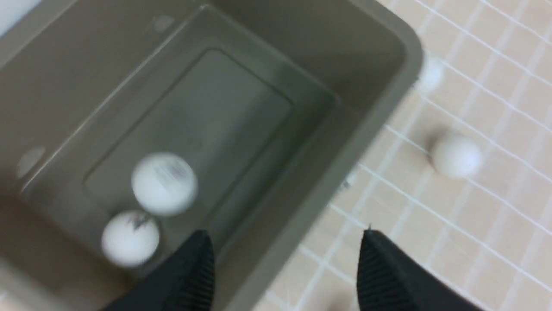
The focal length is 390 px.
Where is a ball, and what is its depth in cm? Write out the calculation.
Pixel: (457, 156)
Endpoints: (448, 176), (464, 136)
Size in pixels = √((464 - 448)² + (176 - 136)²) = 43 px
True size ≈ 3.8 cm
Depth = focal length × true size / size in pixels = 390 × 3.8 / 43 = 34.5 cm
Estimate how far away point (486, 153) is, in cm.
38.1
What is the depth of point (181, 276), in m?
0.088
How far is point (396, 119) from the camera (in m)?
0.377
